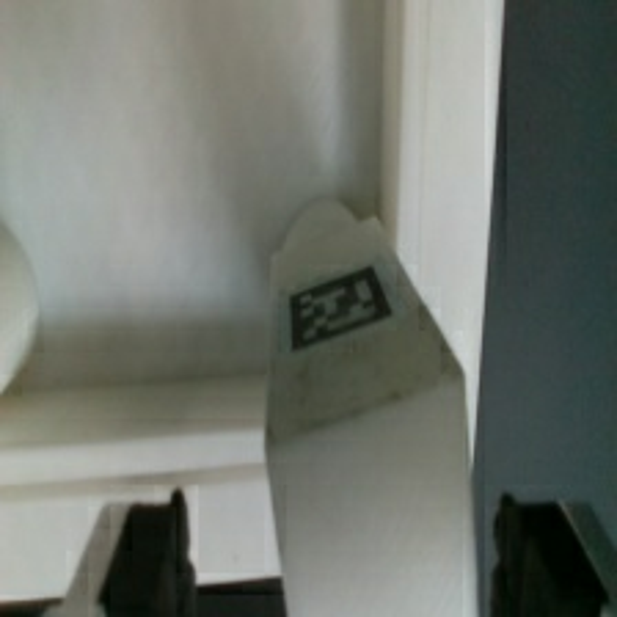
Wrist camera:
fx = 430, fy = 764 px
the leg seen at (373, 414) depth value (m) = 0.066
depth reading for pixel (458, 345) (m) = 0.133
depth to pixel (436, 111) (m) = 0.121
pixel (89, 53) range from camera (m) = 0.136
estimated depth of pixel (590, 483) (m) = 0.180
